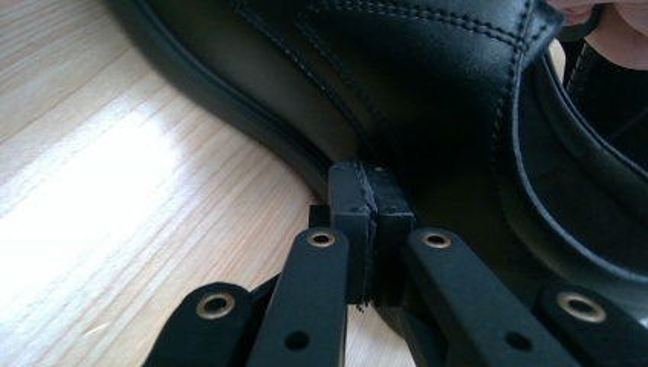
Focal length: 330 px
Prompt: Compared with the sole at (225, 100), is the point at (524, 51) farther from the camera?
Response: nope

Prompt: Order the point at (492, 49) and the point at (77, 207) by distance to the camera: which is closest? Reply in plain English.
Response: The nearer one is the point at (492, 49).

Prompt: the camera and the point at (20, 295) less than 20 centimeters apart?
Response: yep

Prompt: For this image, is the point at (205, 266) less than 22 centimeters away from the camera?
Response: yep

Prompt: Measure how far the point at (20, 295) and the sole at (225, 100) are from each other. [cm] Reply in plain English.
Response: I'd say 8.7 centimeters.

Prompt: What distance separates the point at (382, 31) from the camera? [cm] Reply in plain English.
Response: 10.0 centimeters from the camera.

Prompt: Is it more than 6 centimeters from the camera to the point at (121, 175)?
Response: yep

